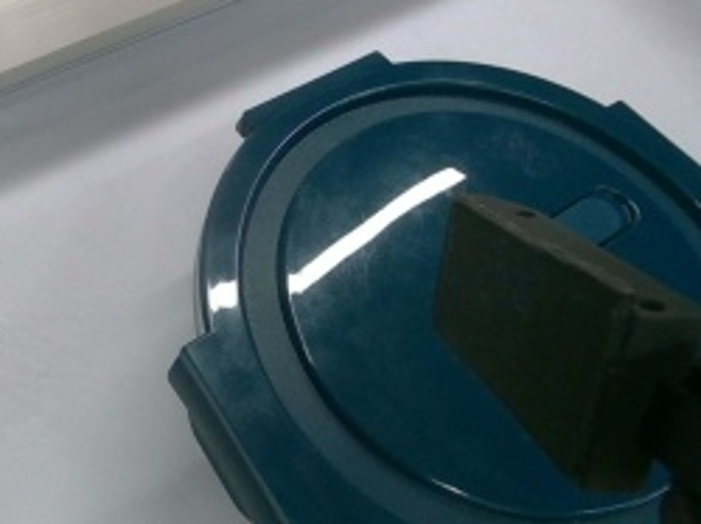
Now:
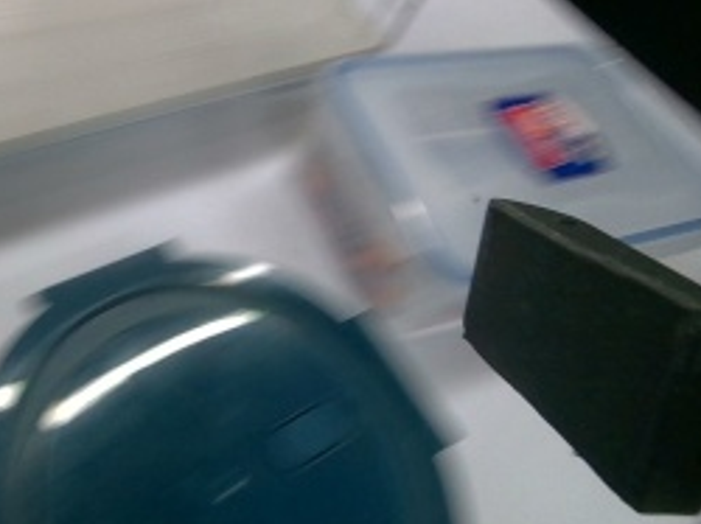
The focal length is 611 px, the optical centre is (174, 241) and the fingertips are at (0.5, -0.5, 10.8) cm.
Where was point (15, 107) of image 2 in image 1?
out of view
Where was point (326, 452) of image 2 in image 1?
[619, 235]
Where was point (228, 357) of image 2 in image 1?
[478, 152]
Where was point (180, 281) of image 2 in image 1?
[408, 85]
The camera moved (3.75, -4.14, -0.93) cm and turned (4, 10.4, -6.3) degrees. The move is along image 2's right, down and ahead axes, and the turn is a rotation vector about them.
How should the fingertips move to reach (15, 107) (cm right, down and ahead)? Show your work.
Same point in image 1: out of view, so can't triangulate
Estimated depth: about 29.4 cm
Right of the camera = (x - centre x) * depth / focal length = (15 - 174) * 29.4 / 611 = -7.7 cm
Down from the camera = (y - centre y) * depth / focal length = (107 - 241) * 29.4 / 611 = -6.4 cm
Offset = (right, down, depth) - fingertips = (-7.7, -6.4, 29.4) - (0.5, -0.5, 10.8) = (-8.2, -5.9, 18.6) cm
Between the fingers? no
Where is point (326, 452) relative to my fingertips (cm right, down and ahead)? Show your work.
Same point in image 1: (619, 235)
Lens distortion: small
With the camera's turn undone = (619, 235) rotated by (-4, -10.4, 6.3) degrees = (465, 315)
Shift in x = 465 - 326 = 139 px
Pixels from centre = 465 - 174 = 291 px
Depth = (focal length * move right - pixels from centre * move ahead) / shift = (611 * 3.75 - 291 * (-0.93)) / 139 = (2291.25 - (-270.63)) / 139 = 2561.88 / 139 = 18.4 cm
Right of the camera = (x - centre x) * depth / focal length = (326 - 174) * 18.4 / 611 = 4.6 cm
Down from the camera = (y - centre y) * depth / focal length = (452 - 241) * 18.4 / 611 = 6.4 cm
Offset = (right, down, depth) - fingertips = (4.6, 6.4, 18.4) - (0.5, -0.5, 10.8) = (4.1, 6.9, 7.6) cm
Between the fingers? no
